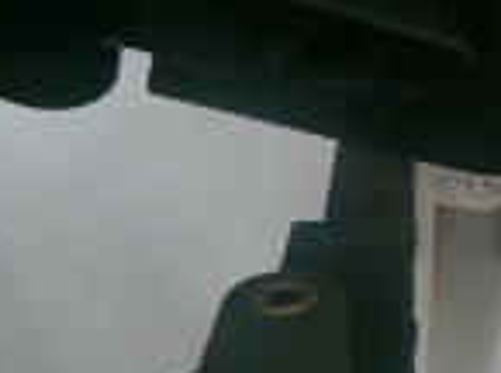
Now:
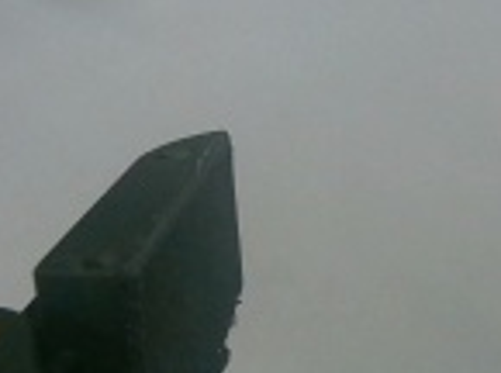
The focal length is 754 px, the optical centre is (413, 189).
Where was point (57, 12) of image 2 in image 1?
hidden
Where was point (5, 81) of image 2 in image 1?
hidden
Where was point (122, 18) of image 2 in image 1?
out of view
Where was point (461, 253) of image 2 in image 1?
out of view
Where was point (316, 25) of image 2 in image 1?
out of view
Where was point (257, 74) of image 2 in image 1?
out of view
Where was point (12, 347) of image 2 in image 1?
on the gripper
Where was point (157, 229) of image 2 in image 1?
on the gripper
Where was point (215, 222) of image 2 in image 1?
on the gripper
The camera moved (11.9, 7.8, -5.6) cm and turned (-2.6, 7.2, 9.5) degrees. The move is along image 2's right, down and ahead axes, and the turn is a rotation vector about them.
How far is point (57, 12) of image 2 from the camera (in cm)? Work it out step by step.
In image 1: hidden, so can't triangulate
Estimated depth ≈ 27.7 cm
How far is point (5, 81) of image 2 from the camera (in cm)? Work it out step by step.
In image 1: hidden, so can't triangulate
Estimated depth ≈ 25.6 cm
